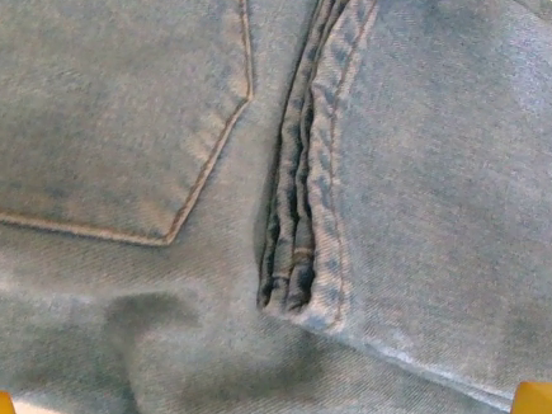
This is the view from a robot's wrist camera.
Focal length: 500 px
Estimate depth: the folded leg hem at (317, 180). [centimeters]
Roughly 17.5 cm from the viewpoint.
the depth at pixel (103, 173) (centimeters)?
It's roughly 13.6 cm from the lens.
What's the z-distance of pixel (456, 103) from the camera (centimeters)?
23.4 cm, roughly.
Distance of pixel (355, 231) from the lens (centimeters)?
About 18.9 cm from the camera.
